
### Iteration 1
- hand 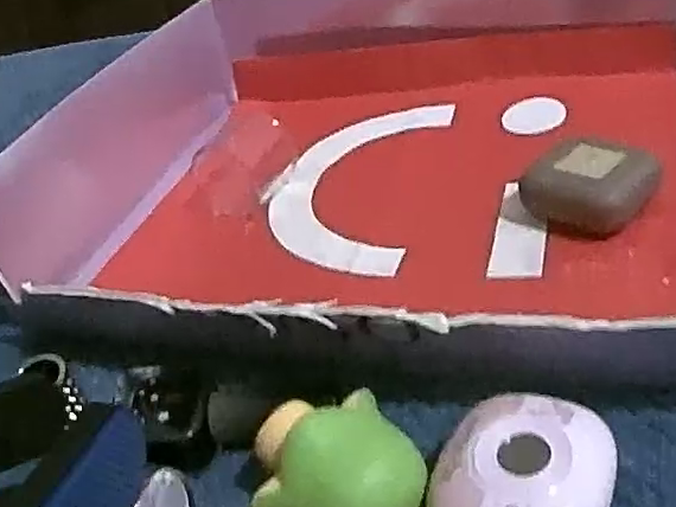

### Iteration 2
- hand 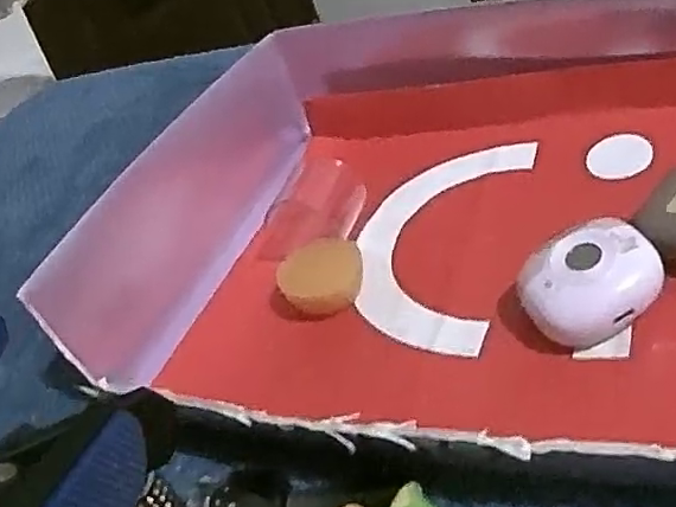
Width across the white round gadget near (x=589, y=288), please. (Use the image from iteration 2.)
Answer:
2.0 inches
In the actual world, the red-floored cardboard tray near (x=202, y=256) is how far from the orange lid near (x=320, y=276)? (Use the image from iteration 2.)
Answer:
3.2 inches
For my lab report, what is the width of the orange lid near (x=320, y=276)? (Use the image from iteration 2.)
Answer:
1.5 inches
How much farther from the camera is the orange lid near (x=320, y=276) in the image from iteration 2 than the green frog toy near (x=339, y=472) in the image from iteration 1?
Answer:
5.1 inches
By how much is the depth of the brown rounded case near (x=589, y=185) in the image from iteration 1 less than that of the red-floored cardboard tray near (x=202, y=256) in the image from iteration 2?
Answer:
3.0 inches
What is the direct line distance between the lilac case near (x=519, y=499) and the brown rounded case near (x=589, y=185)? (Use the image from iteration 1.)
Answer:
5.4 inches
